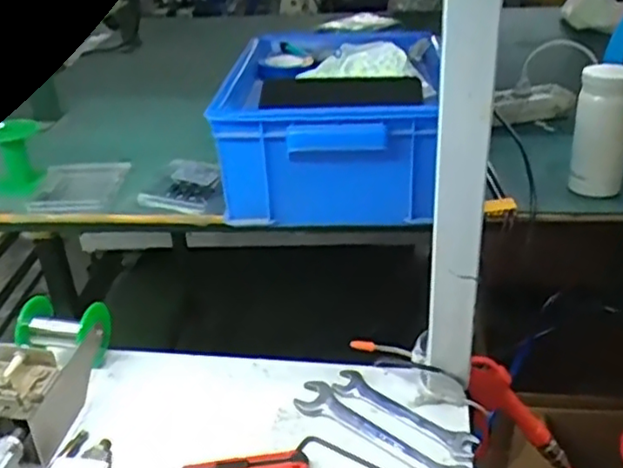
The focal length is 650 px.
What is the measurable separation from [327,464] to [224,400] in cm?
13.7

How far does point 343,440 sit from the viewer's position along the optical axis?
61.6 cm

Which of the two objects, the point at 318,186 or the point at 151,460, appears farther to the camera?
the point at 318,186

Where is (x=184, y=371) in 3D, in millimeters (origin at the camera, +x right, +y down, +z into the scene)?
(-139, 151, 715)

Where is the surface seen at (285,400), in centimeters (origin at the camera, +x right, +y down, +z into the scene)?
(-2.6, 16.8, 65.9)

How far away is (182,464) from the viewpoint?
599 millimetres

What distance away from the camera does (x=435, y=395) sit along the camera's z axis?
0.648 m

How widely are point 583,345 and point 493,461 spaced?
0.270 meters

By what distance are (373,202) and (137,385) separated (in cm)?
31.8

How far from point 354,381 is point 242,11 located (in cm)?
129.4

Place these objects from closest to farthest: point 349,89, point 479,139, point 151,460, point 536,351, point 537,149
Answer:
point 479,139 → point 151,460 → point 349,89 → point 537,149 → point 536,351

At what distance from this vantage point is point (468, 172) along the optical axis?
529 mm

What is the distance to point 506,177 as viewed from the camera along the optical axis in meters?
0.763

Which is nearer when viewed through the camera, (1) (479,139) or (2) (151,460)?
(1) (479,139)

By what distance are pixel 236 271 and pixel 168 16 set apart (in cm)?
76.0

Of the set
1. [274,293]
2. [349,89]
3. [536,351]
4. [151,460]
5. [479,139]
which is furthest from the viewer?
[274,293]

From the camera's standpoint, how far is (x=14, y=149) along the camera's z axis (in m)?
0.782

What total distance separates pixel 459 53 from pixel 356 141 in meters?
0.172

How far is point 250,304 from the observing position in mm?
1907

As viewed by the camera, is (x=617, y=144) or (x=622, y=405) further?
(x=622, y=405)

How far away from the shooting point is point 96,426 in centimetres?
64.6

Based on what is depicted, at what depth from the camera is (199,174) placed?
0.790 metres

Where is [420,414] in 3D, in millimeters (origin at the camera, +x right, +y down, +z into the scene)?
(107, 177, 640)
